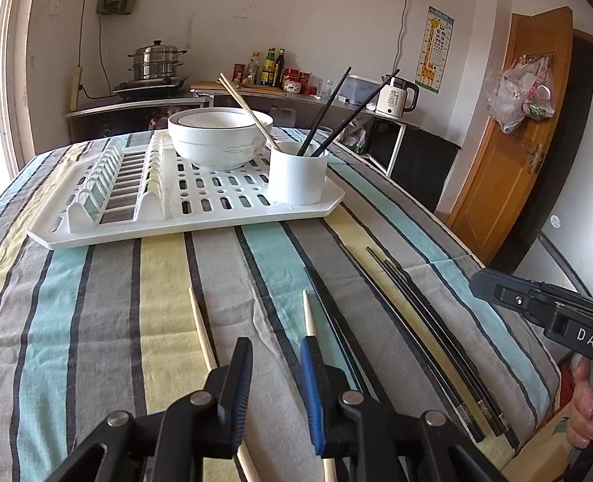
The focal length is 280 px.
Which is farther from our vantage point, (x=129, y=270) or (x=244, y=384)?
(x=129, y=270)

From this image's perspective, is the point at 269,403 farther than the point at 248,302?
No

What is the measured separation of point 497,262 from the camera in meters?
1.349

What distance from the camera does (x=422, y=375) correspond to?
180 millimetres

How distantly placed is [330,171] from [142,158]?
0.326 metres

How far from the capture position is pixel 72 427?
0.094 m

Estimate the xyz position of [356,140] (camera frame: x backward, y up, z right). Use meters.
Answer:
(-1.671, 0.651, 0.391)

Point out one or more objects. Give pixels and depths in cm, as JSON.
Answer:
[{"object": "white ceramic bowl", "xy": [218, 138], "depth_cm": 32.3}, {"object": "striped tablecloth", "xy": [68, 306], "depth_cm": 16.1}, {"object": "white cylindrical cup", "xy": [299, 172], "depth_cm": 30.1}, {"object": "white slotted plastic drying tray", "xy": [189, 199], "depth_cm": 30.7}]

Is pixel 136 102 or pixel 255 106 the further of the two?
pixel 255 106

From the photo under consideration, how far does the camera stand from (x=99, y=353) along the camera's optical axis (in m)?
0.140

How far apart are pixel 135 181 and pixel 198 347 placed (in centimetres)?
27.2

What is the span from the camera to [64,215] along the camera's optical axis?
0.779 ft

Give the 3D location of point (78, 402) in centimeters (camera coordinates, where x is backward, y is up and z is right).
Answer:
(-10.8, -9.7, -13.5)

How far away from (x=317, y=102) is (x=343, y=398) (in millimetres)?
1373

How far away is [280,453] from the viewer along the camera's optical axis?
12.0 cm

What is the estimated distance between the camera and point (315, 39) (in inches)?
53.92

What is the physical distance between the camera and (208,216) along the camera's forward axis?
277mm

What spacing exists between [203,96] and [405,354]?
1270 millimetres
